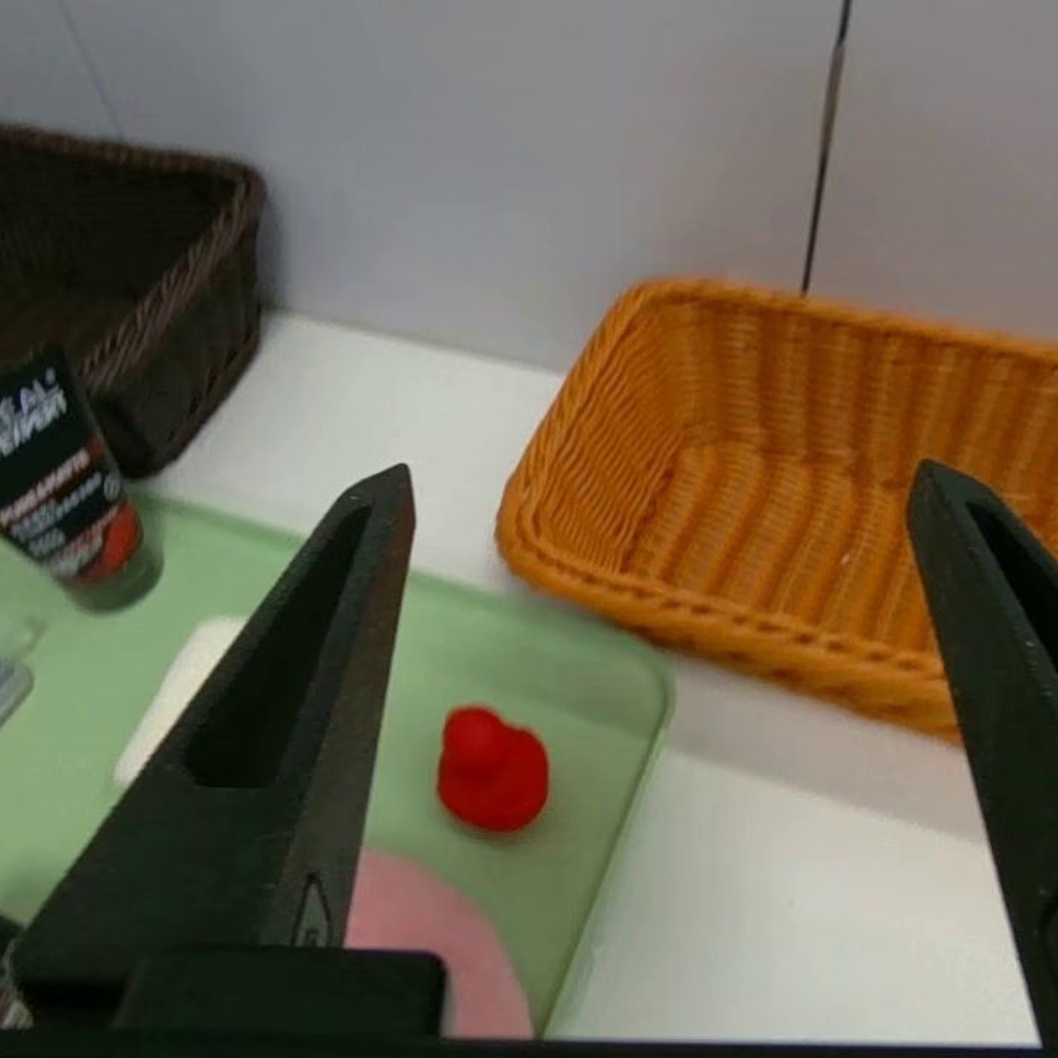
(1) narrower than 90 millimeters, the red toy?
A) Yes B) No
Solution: A
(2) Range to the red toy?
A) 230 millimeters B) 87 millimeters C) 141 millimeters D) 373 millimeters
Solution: D
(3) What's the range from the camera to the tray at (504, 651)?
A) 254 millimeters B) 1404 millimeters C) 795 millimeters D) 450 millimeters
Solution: D
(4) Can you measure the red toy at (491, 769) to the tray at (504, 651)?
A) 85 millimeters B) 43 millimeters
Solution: A
